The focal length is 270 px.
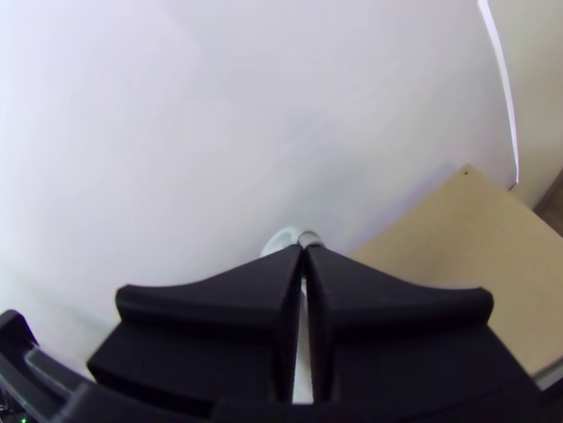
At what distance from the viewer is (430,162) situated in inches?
20.77

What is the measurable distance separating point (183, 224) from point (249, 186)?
15.3cm

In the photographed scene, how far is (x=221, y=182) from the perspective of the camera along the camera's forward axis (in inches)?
18.22

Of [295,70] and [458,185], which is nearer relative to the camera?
[295,70]

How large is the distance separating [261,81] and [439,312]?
0.400 m

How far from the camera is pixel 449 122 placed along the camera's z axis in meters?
0.477

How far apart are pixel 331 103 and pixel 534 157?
0.826 meters

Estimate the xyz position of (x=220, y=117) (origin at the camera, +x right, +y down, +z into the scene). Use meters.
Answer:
(-0.098, -0.144, 0.394)

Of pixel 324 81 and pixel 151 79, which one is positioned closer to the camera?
pixel 151 79

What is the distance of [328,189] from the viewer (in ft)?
1.680

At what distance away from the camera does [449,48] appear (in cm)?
37.5

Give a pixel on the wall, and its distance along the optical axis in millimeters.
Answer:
(127,157), 399 millimeters

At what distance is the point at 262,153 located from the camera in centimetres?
44.3

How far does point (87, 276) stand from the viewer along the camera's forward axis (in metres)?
0.539

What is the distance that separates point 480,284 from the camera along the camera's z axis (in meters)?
0.309

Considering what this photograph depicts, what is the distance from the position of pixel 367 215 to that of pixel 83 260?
26.78 inches

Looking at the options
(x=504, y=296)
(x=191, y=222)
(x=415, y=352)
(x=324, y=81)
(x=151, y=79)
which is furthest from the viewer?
(x=191, y=222)

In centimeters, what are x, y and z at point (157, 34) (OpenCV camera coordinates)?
(-18.8, -24.7, 29.6)
